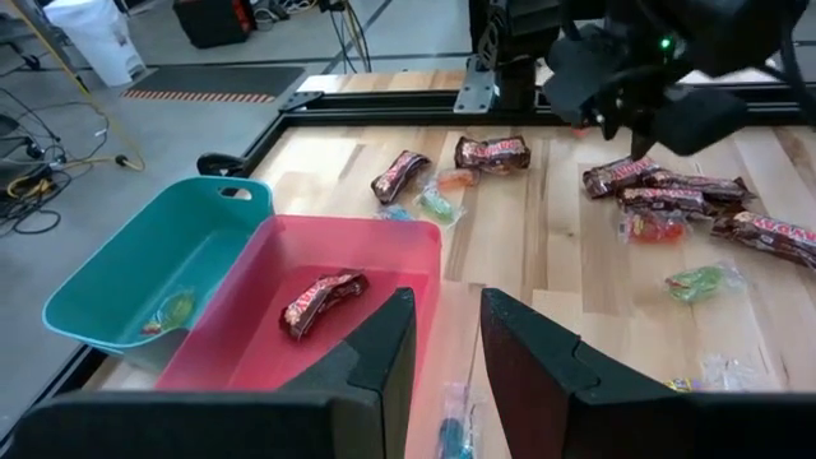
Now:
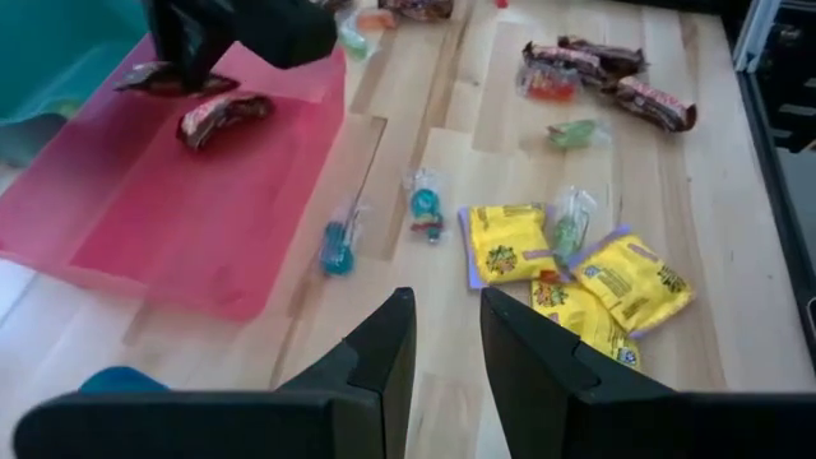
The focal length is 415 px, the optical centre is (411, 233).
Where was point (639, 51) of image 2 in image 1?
[740, 181]
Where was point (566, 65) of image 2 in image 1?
[667, 207]
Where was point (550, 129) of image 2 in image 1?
[668, 282]
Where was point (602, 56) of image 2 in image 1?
[704, 192]
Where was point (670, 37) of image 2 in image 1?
[771, 155]
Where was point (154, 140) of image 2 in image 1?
[258, 330]
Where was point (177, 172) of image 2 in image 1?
[281, 365]
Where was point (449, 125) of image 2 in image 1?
[552, 285]
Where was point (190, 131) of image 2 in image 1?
[293, 321]
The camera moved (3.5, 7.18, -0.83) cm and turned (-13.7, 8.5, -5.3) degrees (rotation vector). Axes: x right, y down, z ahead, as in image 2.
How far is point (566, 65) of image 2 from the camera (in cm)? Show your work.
Match in image 1: (667, 207)
Lens distortion: small
Corrected for the turn = (667, 207) rotated by (13.7, -8.5, 5.3) degrees = (602, 131)
Disparity in y = 131 − 65 = 66 px
Pixels from centre = 131 − 233 = -102 px
Depth = (focal length × move down − pixels from centre × move ahead) ÷ disparity = (415 × 7.18 − (-102) × (-0.83)) ÷ 66 = (2979.7 − 84.66) ÷ 66 = 2895.04 ÷ 66 = 43.9 cm
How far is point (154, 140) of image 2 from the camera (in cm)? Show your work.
Match in image 1: (258, 330)
Lens distortion: small
Corrected for the turn = (258, 330) rotated by (13.7, -8.5, 5.3) degrees = (184, 214)
Disparity in y = 214 − 140 = 74 px
Pixels from centre = 214 − 233 = -19 px
Depth = (focal length × move down − pixels from centre × move ahead) ÷ disparity = (415 × 7.18 − (-19) × (-0.83)) ÷ 74 = (2979.7 − 15.77) ÷ 74 = 2963.93 ÷ 74 = 40.1 cm
